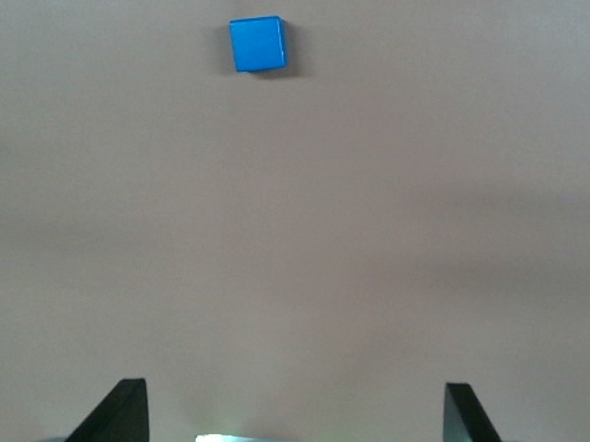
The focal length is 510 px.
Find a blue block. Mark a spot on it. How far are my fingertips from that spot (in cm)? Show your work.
Where the fingertips would meet: at (301, 394), depth ≈ 16.4 cm
Blue block: at (257, 38), depth ≈ 49.5 cm
Forward = object depth − fingertip depth = 49.5 − 16.4 = 33.1 cm
Right of the fingertips ≈ -6.5 cm
Down from the fingertips ≈ -22.9 cm
Distance = √(forward² + right² + down²) = √(33.1² + (-6.5)² + (-22.9)²) = 40.8 cm
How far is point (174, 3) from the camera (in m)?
0.528
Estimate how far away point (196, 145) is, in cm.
57.4
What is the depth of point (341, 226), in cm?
60.8
